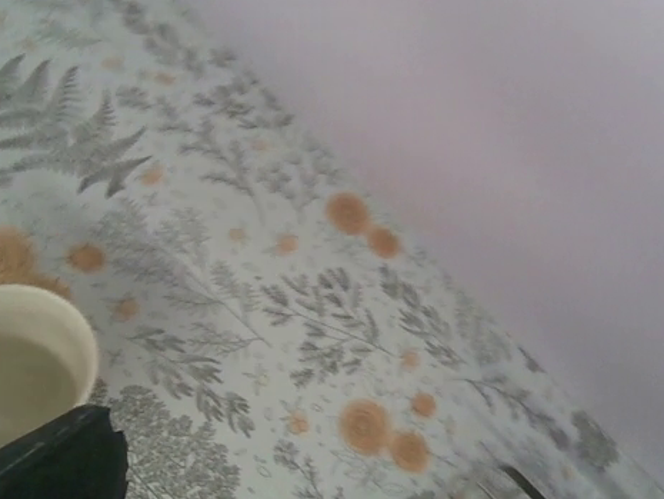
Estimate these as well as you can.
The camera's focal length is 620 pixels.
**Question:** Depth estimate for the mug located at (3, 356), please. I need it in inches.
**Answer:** about 13.7 inches

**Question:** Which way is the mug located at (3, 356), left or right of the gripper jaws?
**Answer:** left

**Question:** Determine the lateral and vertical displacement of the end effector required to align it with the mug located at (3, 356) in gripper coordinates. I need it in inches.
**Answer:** 9.3 inches to the left, 5.9 inches down

